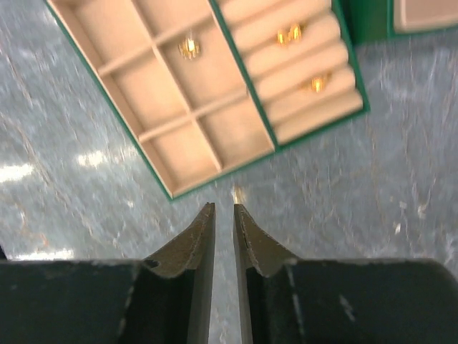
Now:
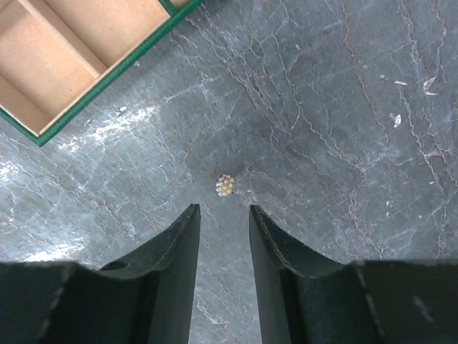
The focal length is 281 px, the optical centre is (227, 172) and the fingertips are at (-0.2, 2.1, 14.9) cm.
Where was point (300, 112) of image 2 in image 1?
[333, 210]
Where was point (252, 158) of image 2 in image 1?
[294, 233]
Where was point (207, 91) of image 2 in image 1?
[277, 187]
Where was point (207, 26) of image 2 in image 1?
[289, 151]
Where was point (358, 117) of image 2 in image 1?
[371, 221]
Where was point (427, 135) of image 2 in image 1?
[417, 242]
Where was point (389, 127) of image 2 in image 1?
[391, 232]
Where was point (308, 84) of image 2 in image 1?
[342, 194]
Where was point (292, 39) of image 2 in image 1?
[338, 167]
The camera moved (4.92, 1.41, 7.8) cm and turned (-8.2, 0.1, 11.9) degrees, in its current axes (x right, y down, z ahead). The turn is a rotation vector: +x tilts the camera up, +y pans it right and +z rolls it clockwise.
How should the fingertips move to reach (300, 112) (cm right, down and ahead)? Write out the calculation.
In image 1: (333, 210)
Lens distortion: small
With the camera's turn undone = (333, 210) rotated by (8.2, -0.1, -11.9) degrees = (333, 147)
Disparity in y = 147 − 112 = 35 px
Pixels from centre = 147 − 172 = -25 px
Depth = (focal length × move down − pixels from centre × move ahead) ÷ disparity = (281 × 1.41 − (-25) × 7.8) ÷ 35 = (396.21 − (-195)) ÷ 35 = 591.21 ÷ 35 = 16.9 cm
Right of the camera = (x − centre x) × depth ÷ focal length = (300 − 227) × 16.9 ÷ 281 = 4.4 cm
Down from the camera = (y − centre y) × depth ÷ focal length = (112 − 172) × 16.9 ÷ 281 = -3.6 cm
From the fingertips = (right, down, depth) − fingertips = (4.4, -3.6, 16.9) − (-0.2, 2.1, 14.9) = (4.6, -5.7, 2.0) cm
Is that point where the fingertips would close? no
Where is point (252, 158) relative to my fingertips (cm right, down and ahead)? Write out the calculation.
In image 1: (294, 233)
Lens distortion: small
With the camera's turn undone = (294, 233) rotated by (8.2, -0.1, -11.9) degrees = (299, 177)
Disparity in x = 299 − 252 = 47 px
Pixels from centre = 299 − 227 = 72 px
Depth = (focal length × move right − pixels from centre × move ahead) ÷ disparity = (281 × 4.92 − 72 × 7.8) ÷ 47 = (1382.52 − 561.6) ÷ 47 = 820.92 ÷ 47 = 17.5 cm
Right of the camera = (x − centre x) × depth ÷ focal length = (252 − 227) × 17.5 ÷ 281 = 1.6 cm
Down from the camera = (y − centre y) × depth ÷ focal length = (158 − 172) × 17.5 ÷ 281 = -0.9 cm
From the fingertips = (right, down, depth) − fingertips = (1.6, -0.9, 17.5) − (-0.2, 2.1, 14.9) = (1.8, -3.0, 2.6) cm
Is that point where the fingertips would close? no
